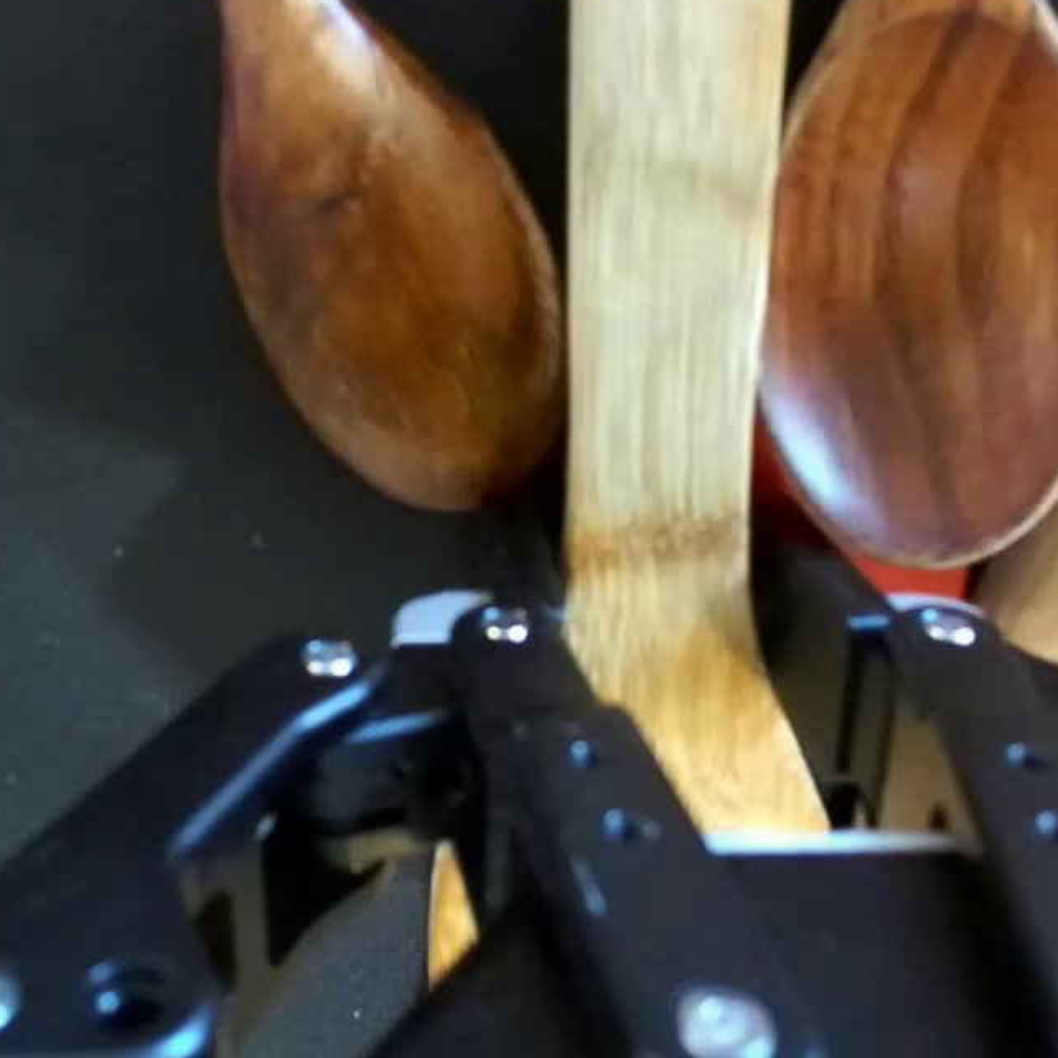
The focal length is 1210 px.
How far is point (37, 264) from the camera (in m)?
0.17
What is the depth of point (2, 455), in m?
0.17
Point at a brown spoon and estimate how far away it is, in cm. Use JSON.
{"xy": [388, 252], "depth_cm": 15.0}
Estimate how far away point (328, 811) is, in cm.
11.6
